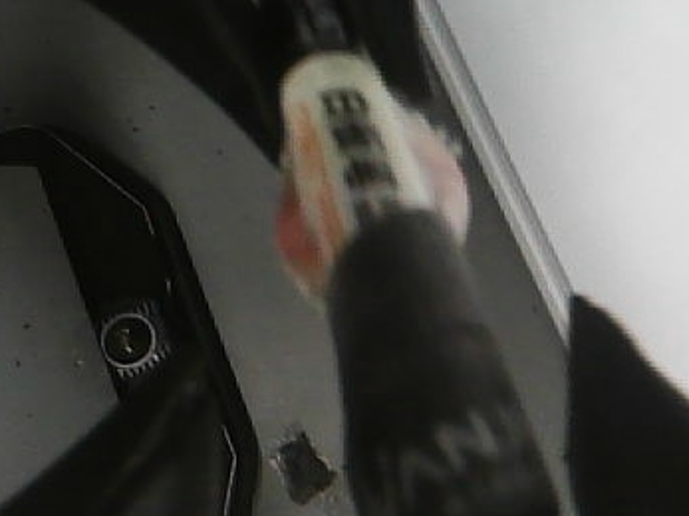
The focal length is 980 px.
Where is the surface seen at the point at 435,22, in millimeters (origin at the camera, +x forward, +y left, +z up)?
(462, -44, 113)

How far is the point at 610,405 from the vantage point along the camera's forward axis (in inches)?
3.92

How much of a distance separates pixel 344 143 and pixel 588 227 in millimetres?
313

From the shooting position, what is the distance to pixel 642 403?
9.5cm

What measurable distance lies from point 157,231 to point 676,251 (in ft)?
2.460

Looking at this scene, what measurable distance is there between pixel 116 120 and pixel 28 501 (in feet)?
3.677

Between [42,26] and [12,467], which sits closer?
[12,467]

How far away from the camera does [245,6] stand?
0.481 feet

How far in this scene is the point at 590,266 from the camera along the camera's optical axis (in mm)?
432

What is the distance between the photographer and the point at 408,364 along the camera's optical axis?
0.323 ft

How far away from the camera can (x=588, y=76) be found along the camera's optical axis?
403 millimetres

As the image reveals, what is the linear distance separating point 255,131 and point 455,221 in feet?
0.154

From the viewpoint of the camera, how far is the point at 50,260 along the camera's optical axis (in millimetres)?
894

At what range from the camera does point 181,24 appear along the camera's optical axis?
0.143 meters

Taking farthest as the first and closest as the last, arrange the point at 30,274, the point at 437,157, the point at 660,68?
the point at 30,274
the point at 660,68
the point at 437,157

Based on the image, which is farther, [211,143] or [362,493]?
[211,143]

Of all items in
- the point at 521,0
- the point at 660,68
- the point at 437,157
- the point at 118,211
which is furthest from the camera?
the point at 118,211

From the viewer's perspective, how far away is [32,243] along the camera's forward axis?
0.876 meters

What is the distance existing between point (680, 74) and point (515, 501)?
316 mm

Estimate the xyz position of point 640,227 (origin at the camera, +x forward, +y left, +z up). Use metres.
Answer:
(0.405, -0.123, 0.013)

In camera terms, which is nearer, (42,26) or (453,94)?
(453,94)

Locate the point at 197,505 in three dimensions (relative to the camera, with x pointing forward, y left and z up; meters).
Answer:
(0.107, 0.015, -0.025)

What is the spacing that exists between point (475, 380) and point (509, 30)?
0.357 m
